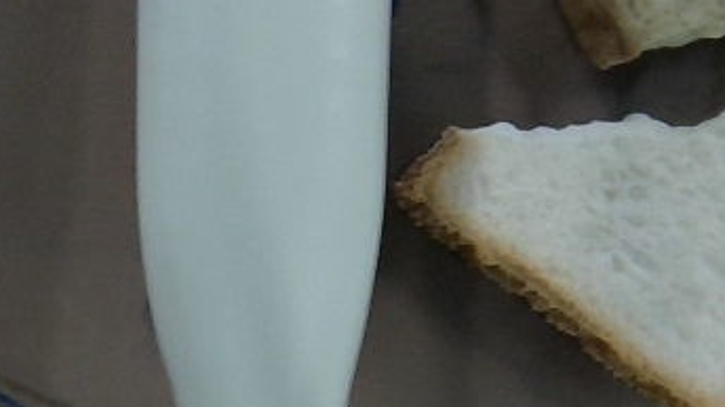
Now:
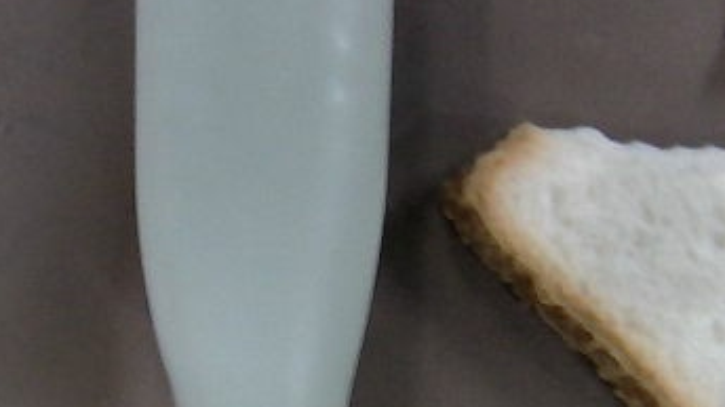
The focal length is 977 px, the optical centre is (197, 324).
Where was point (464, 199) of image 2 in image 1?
moved
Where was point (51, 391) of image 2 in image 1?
out of view
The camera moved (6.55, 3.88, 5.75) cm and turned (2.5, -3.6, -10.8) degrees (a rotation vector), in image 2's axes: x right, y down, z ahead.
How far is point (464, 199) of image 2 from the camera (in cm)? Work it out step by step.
Match in image 1: it moved, so can't triangulate
Estimated depth ≈ 18.8 cm
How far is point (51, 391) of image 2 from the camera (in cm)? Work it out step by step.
Match in image 1: out of view, so can't triangulate
Estimated depth ≈ 20.5 cm
